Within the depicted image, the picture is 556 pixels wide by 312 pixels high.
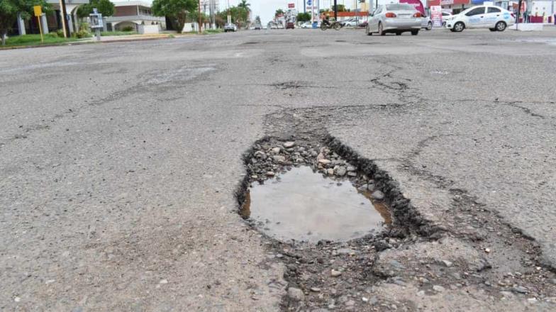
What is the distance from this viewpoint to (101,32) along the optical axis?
5903 cm

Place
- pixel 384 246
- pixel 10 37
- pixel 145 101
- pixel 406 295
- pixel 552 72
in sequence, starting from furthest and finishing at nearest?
pixel 10 37 → pixel 552 72 → pixel 145 101 → pixel 384 246 → pixel 406 295

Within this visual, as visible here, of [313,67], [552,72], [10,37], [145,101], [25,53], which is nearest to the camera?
[145,101]

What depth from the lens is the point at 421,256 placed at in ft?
7.11

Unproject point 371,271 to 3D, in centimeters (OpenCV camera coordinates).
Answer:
(41, 51, 209)

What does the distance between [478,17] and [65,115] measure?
26371 mm

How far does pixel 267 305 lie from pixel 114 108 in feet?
14.9

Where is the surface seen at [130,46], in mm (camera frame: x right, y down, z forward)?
(-6580, -4876, 20938)

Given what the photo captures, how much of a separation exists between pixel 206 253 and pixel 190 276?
0.69 feet

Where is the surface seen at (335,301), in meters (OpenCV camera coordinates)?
(0.23, 0.58, 1.86)

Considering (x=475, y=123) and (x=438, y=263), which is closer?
(x=438, y=263)

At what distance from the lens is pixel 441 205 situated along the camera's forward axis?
2.68 m

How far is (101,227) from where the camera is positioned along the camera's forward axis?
8.32 feet

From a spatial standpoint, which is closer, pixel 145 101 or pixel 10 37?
pixel 145 101

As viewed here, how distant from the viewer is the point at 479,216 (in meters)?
2.53

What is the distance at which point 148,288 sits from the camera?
195 cm

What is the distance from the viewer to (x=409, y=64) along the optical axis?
8.93 meters

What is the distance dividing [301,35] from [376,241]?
26336mm

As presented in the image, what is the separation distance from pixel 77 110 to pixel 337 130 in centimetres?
325

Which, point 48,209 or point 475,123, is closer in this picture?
point 48,209

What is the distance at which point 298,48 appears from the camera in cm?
1468

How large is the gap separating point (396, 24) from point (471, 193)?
1864 centimetres

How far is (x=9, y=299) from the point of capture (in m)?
1.92
